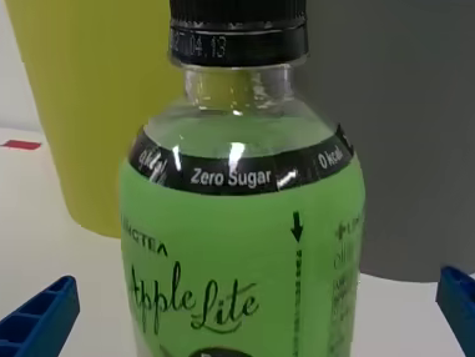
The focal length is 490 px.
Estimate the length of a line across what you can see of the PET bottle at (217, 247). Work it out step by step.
Real size ≈ 5.7 cm
Endpoints: (121, 247), (360, 247)
Size in pixels = 360 − 121 = 239 px
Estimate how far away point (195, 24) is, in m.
0.10
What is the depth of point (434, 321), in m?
0.29
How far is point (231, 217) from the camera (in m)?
0.10
